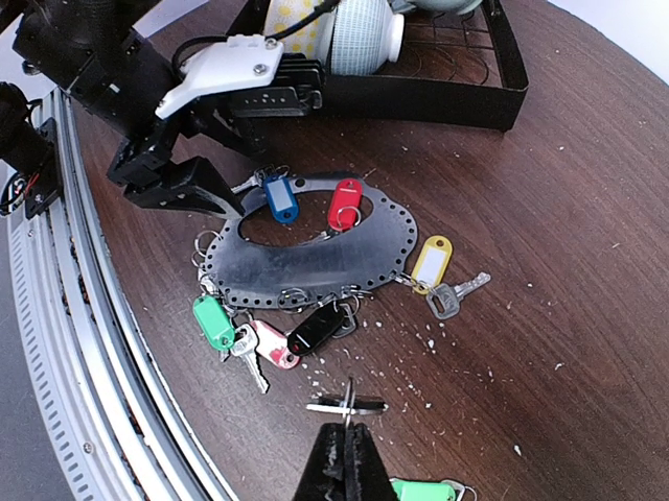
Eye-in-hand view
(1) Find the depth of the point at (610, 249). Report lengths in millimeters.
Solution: 247 millimeters
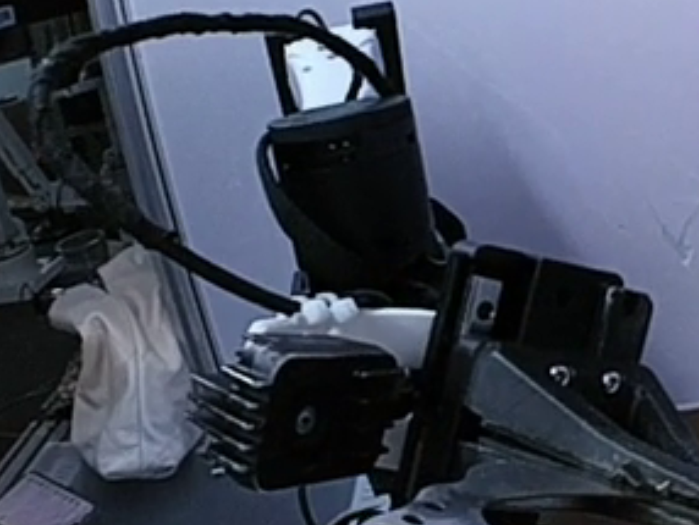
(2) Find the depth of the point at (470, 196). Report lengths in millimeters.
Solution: 776 millimeters
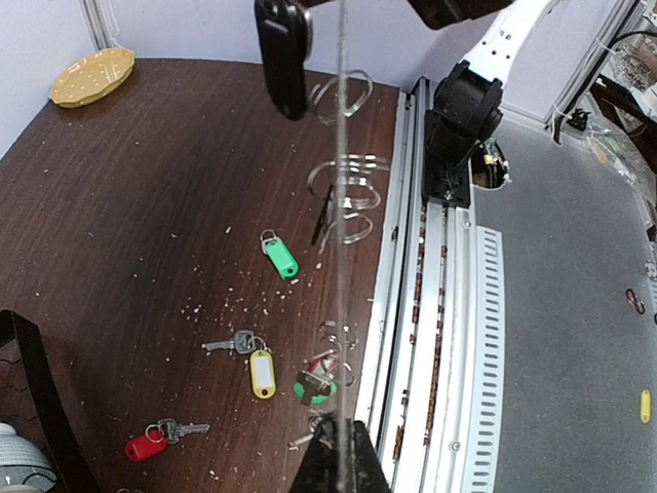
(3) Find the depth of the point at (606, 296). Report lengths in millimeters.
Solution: 410 millimeters
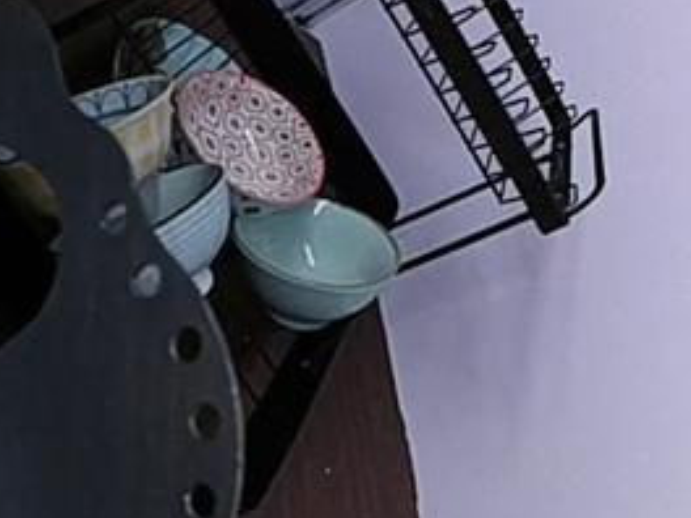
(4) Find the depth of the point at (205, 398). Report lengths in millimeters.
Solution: 96 millimeters
